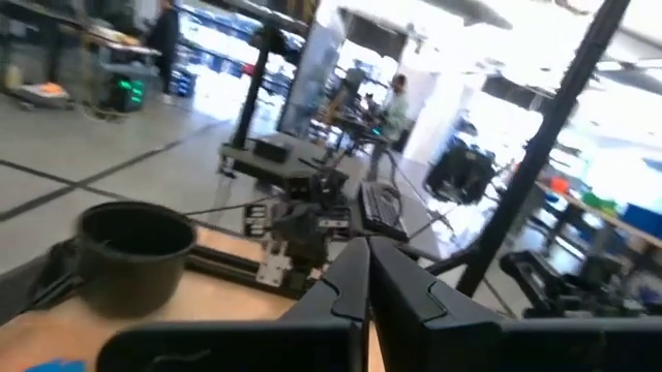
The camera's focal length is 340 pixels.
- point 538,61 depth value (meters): 4.23
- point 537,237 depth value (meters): 4.29
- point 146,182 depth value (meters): 2.84
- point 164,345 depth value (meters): 0.04
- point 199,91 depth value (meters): 5.14
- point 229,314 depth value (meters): 0.61
